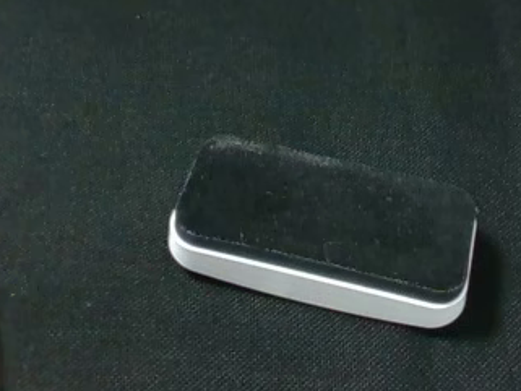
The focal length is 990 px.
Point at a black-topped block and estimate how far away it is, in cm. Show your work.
Location: (322, 234)
Edges: (179, 198), (471, 266)
Apparent size = √((471 - 179)² + (266 - 198)²) = 300 px
True size ≈ 12.3 cm
Depth = focal length × true size / apparent size = 990 × 12.3 / 300 = 40.6 cm
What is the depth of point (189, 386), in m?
0.386
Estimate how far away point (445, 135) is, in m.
0.485
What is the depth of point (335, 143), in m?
0.475
